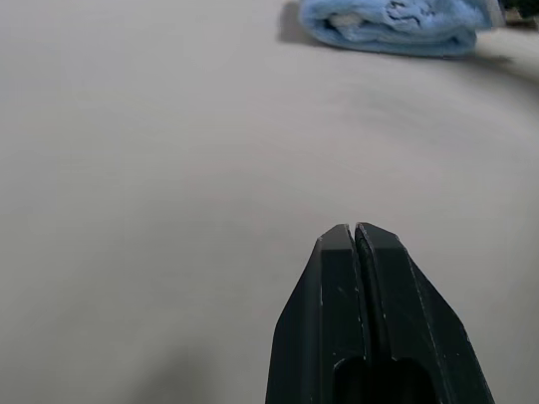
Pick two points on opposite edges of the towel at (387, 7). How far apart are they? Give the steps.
Real span ≈ 16.8 cm
Endpoints: (300, 1), (503, 17)
Span in the image = √((503 - 300)² + (17 - 1)²) = 204 px
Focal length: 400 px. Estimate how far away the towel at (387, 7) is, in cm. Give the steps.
Depth = focal length · real span / span in the image = 400 · 16.8 / 204 = 32.9 cm
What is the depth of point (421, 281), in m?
0.073
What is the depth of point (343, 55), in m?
0.334
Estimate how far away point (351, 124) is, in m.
0.249
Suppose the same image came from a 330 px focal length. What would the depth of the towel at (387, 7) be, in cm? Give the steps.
Depth = focal length · real span / span in the image = 330 · 16.8 / 204 = 27.2 cm
